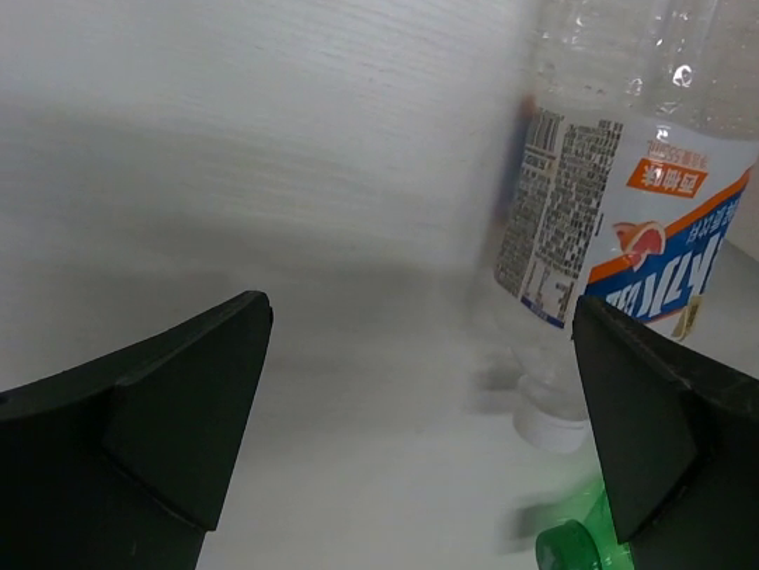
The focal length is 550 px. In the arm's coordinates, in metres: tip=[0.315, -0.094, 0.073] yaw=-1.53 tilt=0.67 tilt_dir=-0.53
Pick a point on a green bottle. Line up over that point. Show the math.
Green bottle: at (575, 548)
Where the gripper would land: (362, 242)
Gap right in the picture: about 0.087 m
Gap up in the picture: about -0.156 m
Picture right, in the arm's axes = (cos(yaw), sin(yaw)) = (cos(-1.53), sin(-1.53)) = (0.041, -0.999)
Picture up, in the arm's axes = (-sin(yaw), cos(yaw)) = (0.999, 0.041)
Move = gap right * picture right + gap up * picture up = 0.087 * (0.041, -0.999) + (-0.156) * (0.999, 0.041) = (-0.152, -0.093) m
Goal = tip + move = (0.315, -0.094) + (-0.152, -0.093) = (0.163, -0.187) m
Distance to move = sqrt((-0.152)^2 + (-0.093)^2) = 0.178 m
Lined up before moving (within 0.02 m)? 0.178 >= 0.02, so no
